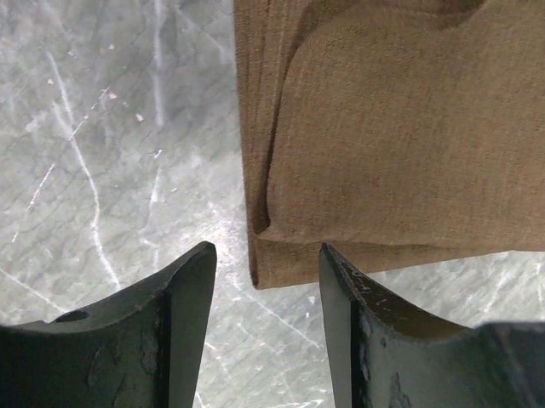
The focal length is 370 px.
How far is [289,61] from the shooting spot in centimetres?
19.4

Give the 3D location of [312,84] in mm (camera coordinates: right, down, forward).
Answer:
(22, -66, 201)

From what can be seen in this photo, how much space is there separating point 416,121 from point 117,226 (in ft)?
0.617

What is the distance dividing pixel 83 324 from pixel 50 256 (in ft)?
0.545

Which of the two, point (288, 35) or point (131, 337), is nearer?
point (131, 337)

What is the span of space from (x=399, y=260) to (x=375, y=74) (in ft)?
0.412

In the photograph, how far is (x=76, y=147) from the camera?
0.623 feet

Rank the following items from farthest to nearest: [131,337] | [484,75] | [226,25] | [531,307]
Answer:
[531,307]
[484,75]
[226,25]
[131,337]

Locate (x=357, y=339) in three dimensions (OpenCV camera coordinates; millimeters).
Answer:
(17, 27, 73)

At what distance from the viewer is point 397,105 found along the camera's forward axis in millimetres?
217

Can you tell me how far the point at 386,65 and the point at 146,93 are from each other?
132 mm

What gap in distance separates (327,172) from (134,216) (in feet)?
0.376

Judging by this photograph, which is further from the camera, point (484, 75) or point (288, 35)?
point (484, 75)

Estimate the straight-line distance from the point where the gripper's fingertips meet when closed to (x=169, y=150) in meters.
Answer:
0.087

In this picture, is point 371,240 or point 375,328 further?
point 371,240

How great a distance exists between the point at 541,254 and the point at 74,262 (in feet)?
1.122

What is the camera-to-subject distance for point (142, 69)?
183 millimetres

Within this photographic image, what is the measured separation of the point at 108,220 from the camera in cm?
20.8

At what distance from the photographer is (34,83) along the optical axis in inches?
6.90

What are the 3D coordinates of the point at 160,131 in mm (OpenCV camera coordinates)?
(-59, -38, 195)

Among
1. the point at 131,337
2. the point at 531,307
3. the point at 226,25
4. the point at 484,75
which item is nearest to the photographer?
the point at 131,337

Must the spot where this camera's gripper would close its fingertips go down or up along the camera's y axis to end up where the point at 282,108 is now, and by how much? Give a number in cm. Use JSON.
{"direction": "up", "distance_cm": 7.1}

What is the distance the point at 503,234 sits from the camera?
0.834ft

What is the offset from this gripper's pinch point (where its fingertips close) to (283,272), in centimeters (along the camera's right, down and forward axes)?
(1.0, 2.4, 8.0)

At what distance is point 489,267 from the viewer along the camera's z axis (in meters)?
0.285

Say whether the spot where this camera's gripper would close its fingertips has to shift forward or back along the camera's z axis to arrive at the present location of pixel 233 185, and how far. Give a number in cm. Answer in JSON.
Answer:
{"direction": "forward", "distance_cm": 6.6}

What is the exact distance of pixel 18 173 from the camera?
0.189 m
